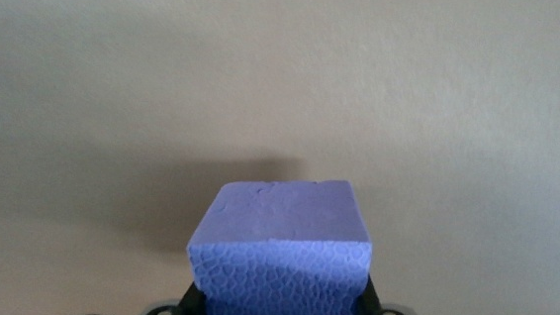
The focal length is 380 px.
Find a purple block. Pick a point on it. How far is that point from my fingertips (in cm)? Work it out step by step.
Where the fingertips would meet: pixel (285, 295), depth ~ 16.4 cm
Purple block: pixel (279, 250), depth ~ 12.1 cm
Ahead = object depth - fingertip depth = 12.1 - 16.4 = -4.3 cm
Right of the fingertips ~ 0.1 cm
Down from the fingertips ~ -3.1 cm
Distance = sqrt(ahead**2 + right**2 + down**2) = sqrt((-4.3)**2 + 0.1**2 + (-3.1)**2) = 5.3 cm
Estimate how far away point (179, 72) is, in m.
0.20
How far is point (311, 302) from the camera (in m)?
0.13
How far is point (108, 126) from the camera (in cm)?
20.1
